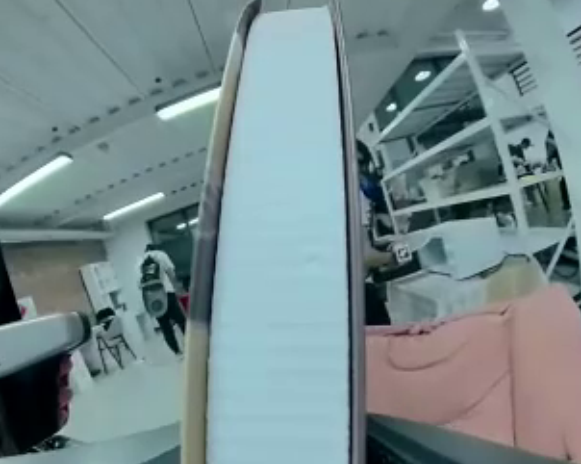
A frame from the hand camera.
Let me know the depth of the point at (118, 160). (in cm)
Close to 363.2 centimetres.
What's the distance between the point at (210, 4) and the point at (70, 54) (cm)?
They're about 105.6 centimetres apart.
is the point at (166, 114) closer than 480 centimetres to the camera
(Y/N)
Y.
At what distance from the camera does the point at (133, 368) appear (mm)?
3725 millimetres.
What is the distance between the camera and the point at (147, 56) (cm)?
Depth: 208.4 centimetres.
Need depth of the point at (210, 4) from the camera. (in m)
1.800 metres from the camera.
